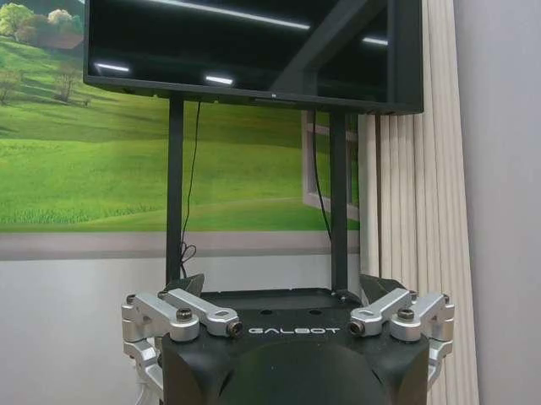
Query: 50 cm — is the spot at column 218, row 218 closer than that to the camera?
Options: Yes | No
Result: No
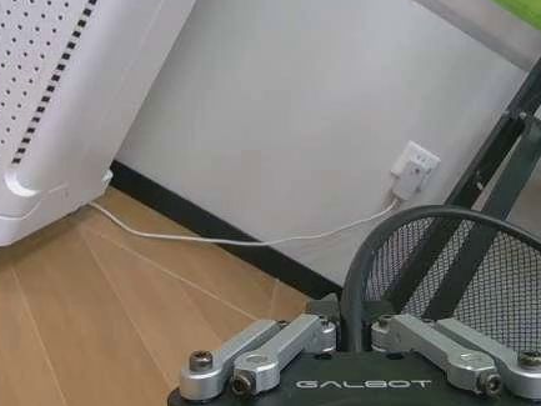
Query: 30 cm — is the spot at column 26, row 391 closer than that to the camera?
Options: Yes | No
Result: No
